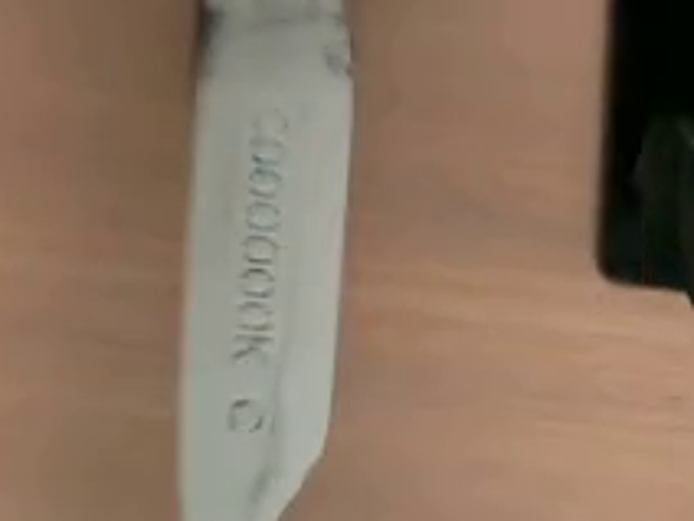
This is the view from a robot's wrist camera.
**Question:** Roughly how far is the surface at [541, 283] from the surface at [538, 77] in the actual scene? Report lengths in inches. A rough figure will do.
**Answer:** It comes to 2in.

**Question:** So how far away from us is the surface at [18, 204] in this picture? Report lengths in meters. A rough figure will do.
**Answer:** Somewhere near 0.28m.

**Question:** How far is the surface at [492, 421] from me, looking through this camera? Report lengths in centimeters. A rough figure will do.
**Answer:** Around 30cm.

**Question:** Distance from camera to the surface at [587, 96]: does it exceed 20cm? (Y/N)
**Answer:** Y

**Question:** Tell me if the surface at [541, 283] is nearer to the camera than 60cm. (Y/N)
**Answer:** Y

